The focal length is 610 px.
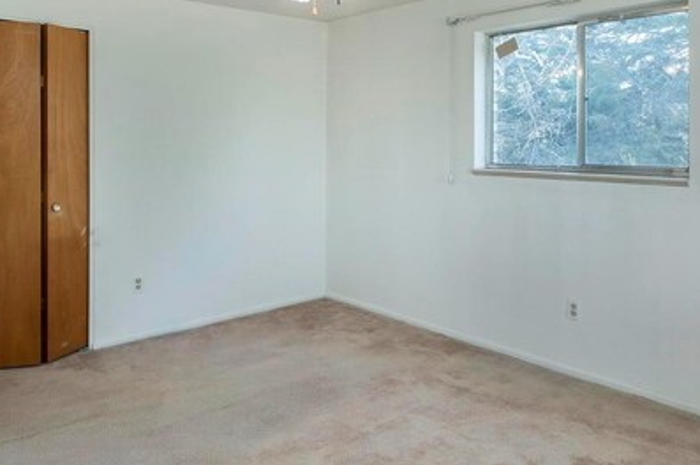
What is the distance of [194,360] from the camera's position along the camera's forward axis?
12.7 feet

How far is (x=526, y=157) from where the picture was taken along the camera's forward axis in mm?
3868

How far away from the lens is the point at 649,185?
10.4 feet

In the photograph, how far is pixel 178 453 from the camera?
2.72 metres

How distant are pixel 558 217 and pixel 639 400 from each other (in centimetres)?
108

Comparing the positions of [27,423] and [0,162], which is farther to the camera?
[0,162]

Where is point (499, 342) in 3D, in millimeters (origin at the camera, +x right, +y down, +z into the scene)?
(981, 713, 3988)

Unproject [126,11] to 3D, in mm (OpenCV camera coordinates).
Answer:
(-1488, -1477, 4013)

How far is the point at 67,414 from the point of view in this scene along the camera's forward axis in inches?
123

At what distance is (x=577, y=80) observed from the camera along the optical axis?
11.4 feet

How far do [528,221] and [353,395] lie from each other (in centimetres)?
150

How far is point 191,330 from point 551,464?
2771mm

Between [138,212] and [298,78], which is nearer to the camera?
[138,212]

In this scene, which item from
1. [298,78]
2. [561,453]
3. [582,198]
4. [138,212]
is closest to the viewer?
[561,453]

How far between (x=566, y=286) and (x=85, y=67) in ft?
10.8

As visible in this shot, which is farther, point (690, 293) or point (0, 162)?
point (0, 162)

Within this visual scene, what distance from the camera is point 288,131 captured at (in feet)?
16.4

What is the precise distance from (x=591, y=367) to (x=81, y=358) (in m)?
3.09

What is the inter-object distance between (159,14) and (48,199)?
1456 millimetres

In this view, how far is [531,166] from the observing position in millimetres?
3822

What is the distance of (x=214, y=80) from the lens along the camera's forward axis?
4.50 m

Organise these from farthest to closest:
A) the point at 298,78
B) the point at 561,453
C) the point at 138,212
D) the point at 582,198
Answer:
the point at 298,78
the point at 138,212
the point at 582,198
the point at 561,453

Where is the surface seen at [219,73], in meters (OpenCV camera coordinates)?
(-0.97, -1.20, 4.52)
